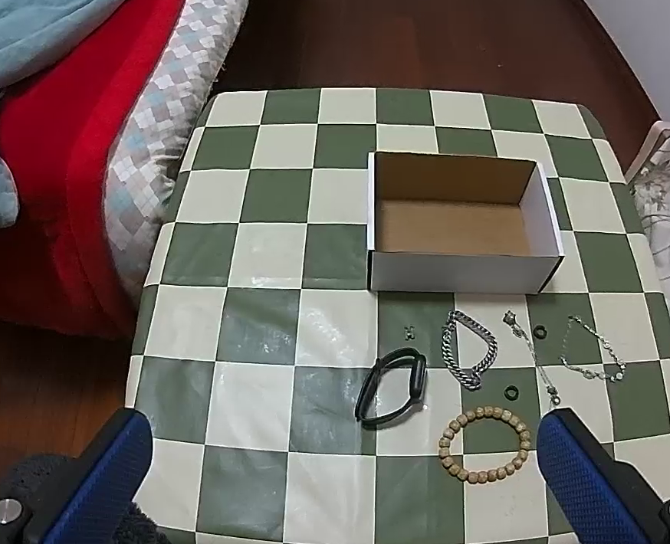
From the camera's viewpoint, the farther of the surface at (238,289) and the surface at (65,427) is the surface at (65,427).
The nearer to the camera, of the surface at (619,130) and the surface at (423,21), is the surface at (619,130).
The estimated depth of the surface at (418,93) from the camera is 61.5 centimetres.
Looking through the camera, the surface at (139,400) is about 41.0 centimetres away.
